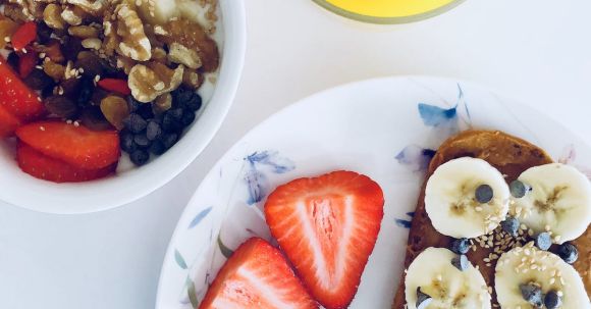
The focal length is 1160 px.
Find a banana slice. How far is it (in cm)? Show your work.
Position in the image: (465, 199)
Endpoints: (425, 203), (508, 192)
Span in pixels = √((508 − 425)² + (203 − 192)²) = 84 px
True span ≈ 3.2 cm
Distance from the camera = focal length × true span ÷ span in pixels = 1160 × 3.2 ÷ 84 = 44.2 cm
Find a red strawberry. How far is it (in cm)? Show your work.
Position in the image: (72, 143)
Endpoints: (16, 132), (119, 153)
Span in pixels = √((119 − 16)² + (153 − 132)²) = 105 px
True span ≈ 3.7 cm
Distance from the camera = focal length × true span ÷ span in pixels = 1160 × 3.7 ÷ 105 = 40.9 cm
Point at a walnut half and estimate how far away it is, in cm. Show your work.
Position in the image: (132, 35)
Endpoints: (121, 4), (142, 60)
Span in pixels = √((142 − 121)² + (60 − 4)²) = 60 px
True span ≈ 2.1 cm
Distance from the camera = focal length × true span ÷ span in pixels = 1160 × 2.1 ÷ 60 = 40.6 cm
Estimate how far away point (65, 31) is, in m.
0.413
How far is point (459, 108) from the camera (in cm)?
44.5
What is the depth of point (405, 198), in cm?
45.4
